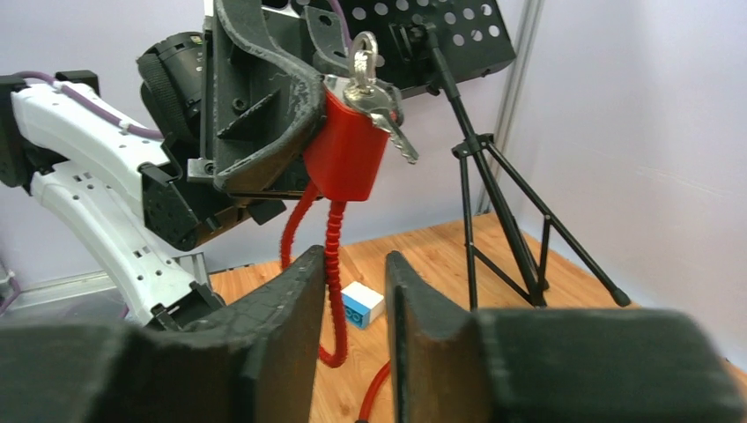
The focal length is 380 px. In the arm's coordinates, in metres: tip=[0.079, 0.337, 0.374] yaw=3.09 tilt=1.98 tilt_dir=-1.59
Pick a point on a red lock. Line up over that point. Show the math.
Red lock: at (343, 154)
Where the gripper would land: (354, 255)
Error right in the image ≈ -0.004 m
Error up in the image ≈ -0.018 m, ignoring height (the point only appears above the landing spot because of the viewpoint)
Image right, in the arm's axes = (cos(yaw), sin(yaw)) = (cos(3.09), sin(3.09)) = (-0.999, 0.052)
Image up, in the arm's axes = (-sin(yaw), cos(yaw)) = (-0.052, -0.999)
Move = error right · image right + error up · image up = -0.004 · (-0.999, 0.052) + (-0.018) · (-0.052, -0.999) = (0.005, 0.018) m
New position = tip + move = (0.079, 0.337) + (0.005, 0.018) = (0.084, 0.355) m
Distance to move = √(0.005² + 0.018²) = 0.019 m
Already lined up (within 0.02 m)? 0.019 < 0.02, so yes
